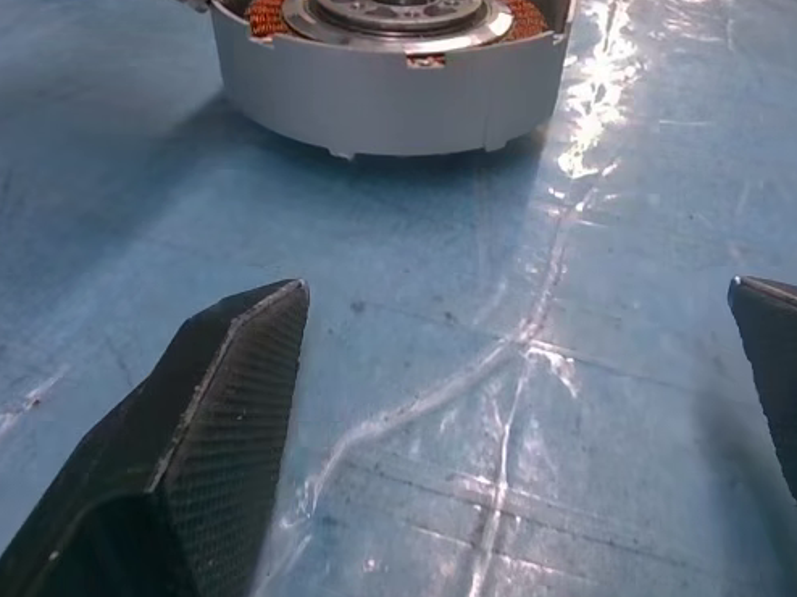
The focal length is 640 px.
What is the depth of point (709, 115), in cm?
18.5
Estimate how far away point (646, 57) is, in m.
0.214
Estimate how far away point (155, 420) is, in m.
0.063
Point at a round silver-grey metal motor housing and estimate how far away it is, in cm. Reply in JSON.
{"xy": [373, 78], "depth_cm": 12.8}
